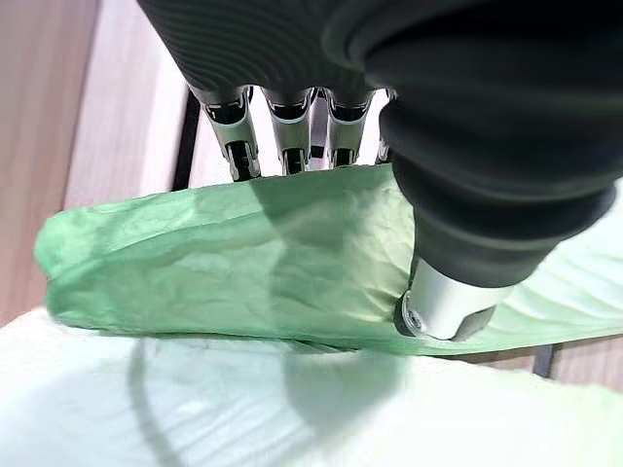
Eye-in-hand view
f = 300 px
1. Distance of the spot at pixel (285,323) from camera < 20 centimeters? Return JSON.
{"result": true}
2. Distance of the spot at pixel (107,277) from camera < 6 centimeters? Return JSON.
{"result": false}
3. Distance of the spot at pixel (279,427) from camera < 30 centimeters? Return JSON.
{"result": true}
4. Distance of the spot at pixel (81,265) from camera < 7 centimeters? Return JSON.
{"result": false}
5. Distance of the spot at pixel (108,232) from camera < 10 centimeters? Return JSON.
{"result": false}
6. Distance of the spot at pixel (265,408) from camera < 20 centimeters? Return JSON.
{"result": true}
